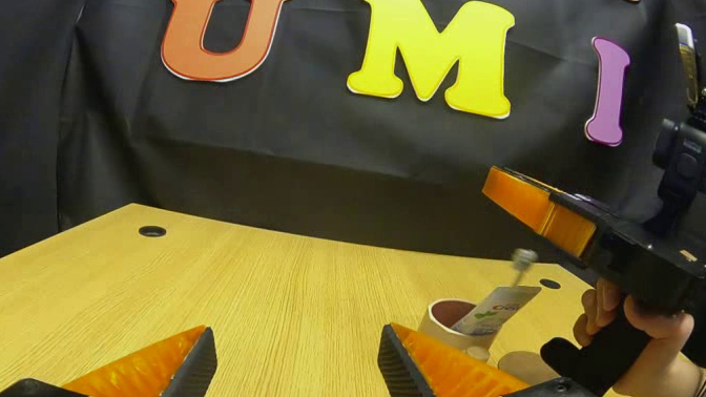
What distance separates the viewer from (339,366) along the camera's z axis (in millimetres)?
299

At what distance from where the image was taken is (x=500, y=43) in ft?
1.97

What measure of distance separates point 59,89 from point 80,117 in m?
0.10

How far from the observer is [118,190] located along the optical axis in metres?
0.63

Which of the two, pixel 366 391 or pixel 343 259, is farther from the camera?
pixel 343 259

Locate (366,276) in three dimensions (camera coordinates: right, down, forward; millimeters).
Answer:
(24, 146, 540)

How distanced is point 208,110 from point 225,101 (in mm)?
41

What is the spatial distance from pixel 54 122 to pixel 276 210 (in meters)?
0.58

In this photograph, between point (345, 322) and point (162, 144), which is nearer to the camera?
point (345, 322)

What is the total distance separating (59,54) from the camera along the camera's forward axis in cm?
46.6

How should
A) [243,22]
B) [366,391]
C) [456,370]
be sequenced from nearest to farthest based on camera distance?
[456,370], [366,391], [243,22]

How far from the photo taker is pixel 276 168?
2.113 feet

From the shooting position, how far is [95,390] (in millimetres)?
65

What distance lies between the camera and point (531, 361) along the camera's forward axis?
1.061 ft

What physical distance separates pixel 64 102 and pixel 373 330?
80.9cm

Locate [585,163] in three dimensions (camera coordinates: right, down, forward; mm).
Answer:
(559, -92, 656)

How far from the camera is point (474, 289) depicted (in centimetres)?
54.9

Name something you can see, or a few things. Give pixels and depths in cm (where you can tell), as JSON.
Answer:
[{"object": "pale round coaster", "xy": [528, 366], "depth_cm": 31.6}, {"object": "toothbrush", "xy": [524, 263]}, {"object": "cup", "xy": [445, 316]}, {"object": "toothpaste", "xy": [495, 309], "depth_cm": 24.1}]
